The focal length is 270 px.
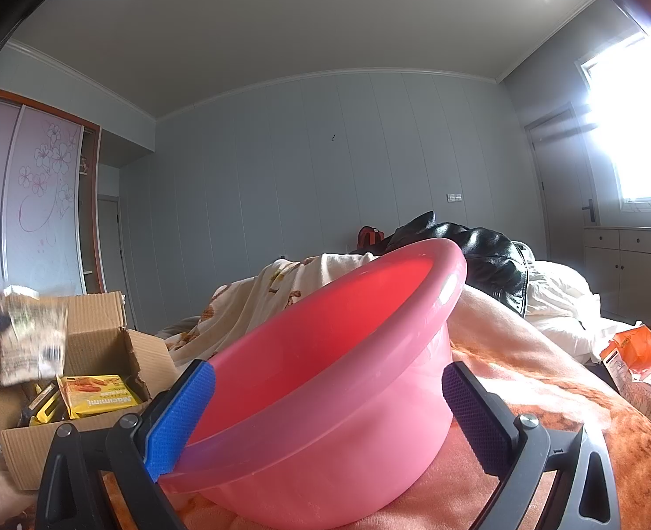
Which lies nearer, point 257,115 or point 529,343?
point 529,343

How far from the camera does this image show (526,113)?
7.506 ft

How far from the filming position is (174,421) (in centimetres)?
7.4

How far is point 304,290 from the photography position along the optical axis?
0.52m

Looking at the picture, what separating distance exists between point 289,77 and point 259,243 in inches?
79.81

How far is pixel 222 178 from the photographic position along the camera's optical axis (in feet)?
8.98

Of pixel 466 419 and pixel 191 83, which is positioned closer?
pixel 466 419

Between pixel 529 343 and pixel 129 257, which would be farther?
pixel 129 257

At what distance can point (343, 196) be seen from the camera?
2.72m

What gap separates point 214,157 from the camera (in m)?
2.72

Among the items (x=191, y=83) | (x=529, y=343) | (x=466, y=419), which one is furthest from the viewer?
(x=191, y=83)

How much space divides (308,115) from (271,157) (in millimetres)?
636

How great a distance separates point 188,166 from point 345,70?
2.16m

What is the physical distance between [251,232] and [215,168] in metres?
0.88

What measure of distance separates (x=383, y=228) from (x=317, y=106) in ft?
5.11

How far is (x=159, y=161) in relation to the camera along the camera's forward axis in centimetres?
273.2

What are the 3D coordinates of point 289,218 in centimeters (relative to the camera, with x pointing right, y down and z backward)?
(-37.2, -47.7, -275.3)

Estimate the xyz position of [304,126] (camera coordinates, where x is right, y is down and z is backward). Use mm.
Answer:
(-230, -1508, -2676)

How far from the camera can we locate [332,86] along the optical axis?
8.629ft

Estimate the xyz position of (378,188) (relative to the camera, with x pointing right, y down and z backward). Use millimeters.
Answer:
(550, -795, -2706)

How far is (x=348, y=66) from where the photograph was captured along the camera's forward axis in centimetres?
254.2

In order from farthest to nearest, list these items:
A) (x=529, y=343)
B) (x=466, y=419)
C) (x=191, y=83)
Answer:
(x=191, y=83), (x=529, y=343), (x=466, y=419)

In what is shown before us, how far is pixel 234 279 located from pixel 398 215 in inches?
73.30
